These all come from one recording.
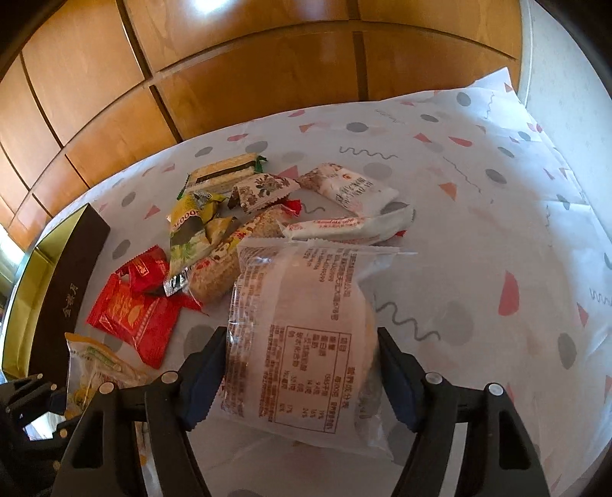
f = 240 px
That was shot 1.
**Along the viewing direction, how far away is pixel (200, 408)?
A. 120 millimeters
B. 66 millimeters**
B

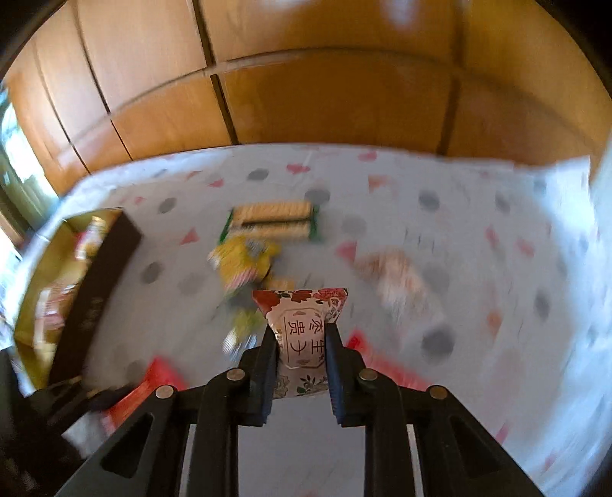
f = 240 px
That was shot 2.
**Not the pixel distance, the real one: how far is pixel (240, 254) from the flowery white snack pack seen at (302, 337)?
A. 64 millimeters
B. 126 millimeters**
B

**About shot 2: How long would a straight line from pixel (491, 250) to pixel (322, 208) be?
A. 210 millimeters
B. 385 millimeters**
A

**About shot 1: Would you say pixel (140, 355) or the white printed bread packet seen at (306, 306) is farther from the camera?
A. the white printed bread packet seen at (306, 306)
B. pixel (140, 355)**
B

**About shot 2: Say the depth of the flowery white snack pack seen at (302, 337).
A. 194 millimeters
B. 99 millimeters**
B

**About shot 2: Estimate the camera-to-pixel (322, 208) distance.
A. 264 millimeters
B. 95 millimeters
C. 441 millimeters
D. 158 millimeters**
A

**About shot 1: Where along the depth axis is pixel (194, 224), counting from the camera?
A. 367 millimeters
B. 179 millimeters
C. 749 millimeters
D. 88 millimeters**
B

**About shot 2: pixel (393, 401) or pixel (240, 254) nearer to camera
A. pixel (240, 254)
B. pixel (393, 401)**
B

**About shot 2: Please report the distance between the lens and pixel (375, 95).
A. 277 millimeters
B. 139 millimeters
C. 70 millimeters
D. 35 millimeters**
A

